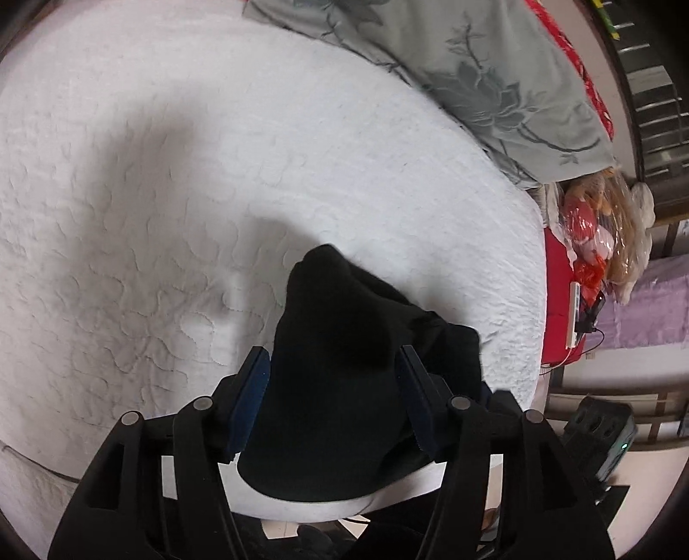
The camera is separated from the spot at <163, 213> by 5.5in.
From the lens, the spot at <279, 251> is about 7.0in away.
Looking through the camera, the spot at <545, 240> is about 22.4in away.
